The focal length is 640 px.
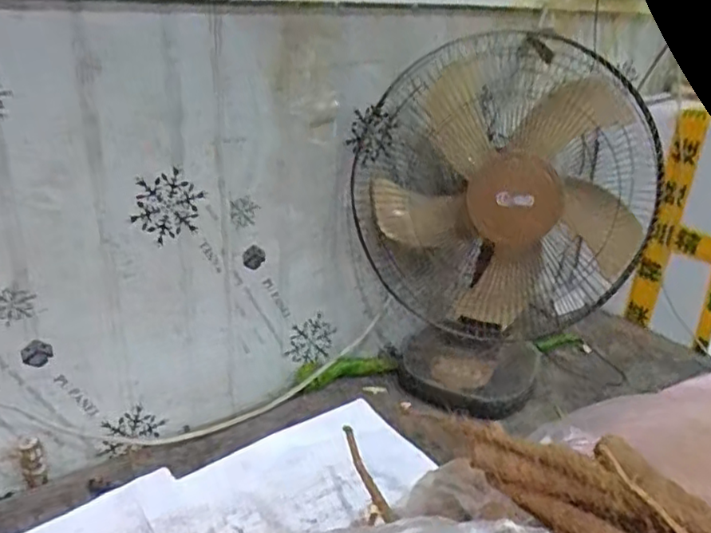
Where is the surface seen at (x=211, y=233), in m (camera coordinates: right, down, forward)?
(-0.170, -0.039, 0.749)

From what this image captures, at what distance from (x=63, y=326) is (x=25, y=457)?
0.520 feet

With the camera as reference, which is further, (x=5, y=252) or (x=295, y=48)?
(x=295, y=48)

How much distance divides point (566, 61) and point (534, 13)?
8.7 cm

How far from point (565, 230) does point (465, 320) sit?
19.3 cm

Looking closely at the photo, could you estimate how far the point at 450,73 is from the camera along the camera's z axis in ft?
2.616

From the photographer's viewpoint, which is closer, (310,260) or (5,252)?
(5,252)

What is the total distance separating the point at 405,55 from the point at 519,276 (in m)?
0.326

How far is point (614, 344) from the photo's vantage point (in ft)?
3.764

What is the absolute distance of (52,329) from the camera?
69.2cm

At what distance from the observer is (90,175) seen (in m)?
0.623

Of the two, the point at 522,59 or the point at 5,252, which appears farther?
the point at 522,59

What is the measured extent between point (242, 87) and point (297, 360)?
0.411 m

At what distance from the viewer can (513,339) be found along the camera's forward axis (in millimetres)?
912

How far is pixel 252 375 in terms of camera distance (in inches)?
34.68

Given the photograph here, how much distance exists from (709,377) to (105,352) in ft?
2.835

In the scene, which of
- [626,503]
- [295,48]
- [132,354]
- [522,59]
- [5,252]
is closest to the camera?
[626,503]

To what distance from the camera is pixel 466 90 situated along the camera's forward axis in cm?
81.9

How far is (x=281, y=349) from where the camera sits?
0.899 m

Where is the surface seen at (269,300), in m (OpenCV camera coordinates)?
(-0.116, 0.046, 0.857)

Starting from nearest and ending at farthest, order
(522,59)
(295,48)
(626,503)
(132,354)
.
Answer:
(626,503)
(295,48)
(132,354)
(522,59)

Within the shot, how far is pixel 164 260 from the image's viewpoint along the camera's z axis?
2.404 ft

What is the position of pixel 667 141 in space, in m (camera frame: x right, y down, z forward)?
(0.491, -0.196, 0.999)
